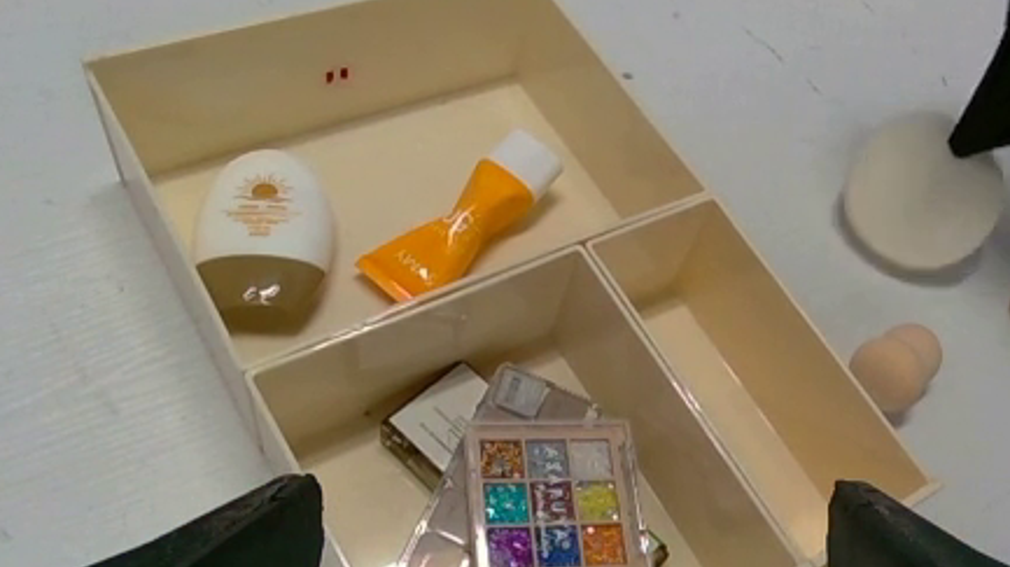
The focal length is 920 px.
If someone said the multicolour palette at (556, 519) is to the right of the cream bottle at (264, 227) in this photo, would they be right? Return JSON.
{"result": "yes"}

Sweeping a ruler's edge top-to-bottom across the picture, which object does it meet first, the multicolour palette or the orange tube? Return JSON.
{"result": "the orange tube"}

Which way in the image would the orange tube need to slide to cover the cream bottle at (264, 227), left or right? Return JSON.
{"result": "left"}

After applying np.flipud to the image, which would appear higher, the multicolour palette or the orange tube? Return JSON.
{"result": "the multicolour palette"}

